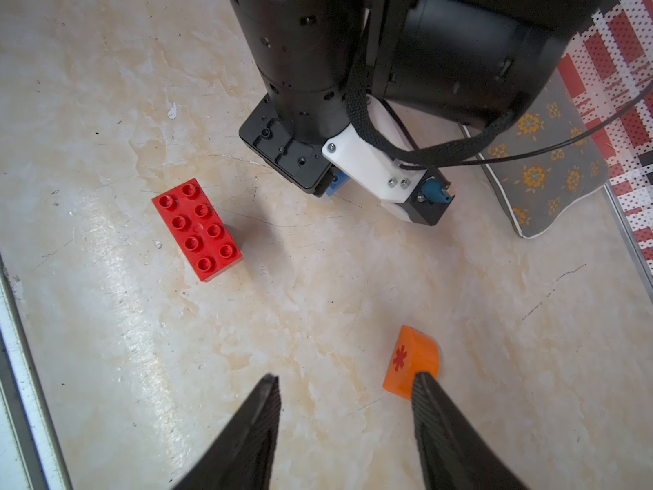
In this image, the depth of the orange dome at (x=408, y=361) is roughly 26 cm.
Going straight from the orange dome at (x=408, y=361) to the point at (x=534, y=258) covers 24 cm.
The distance from the camera to the point at (x=281, y=261) is 29 cm.
A straight line from the point at (x=253, y=318) to the point at (x=418, y=45) would be 24 cm long.
The picture puts the point at (x=210, y=399) at a depth of 26 cm.
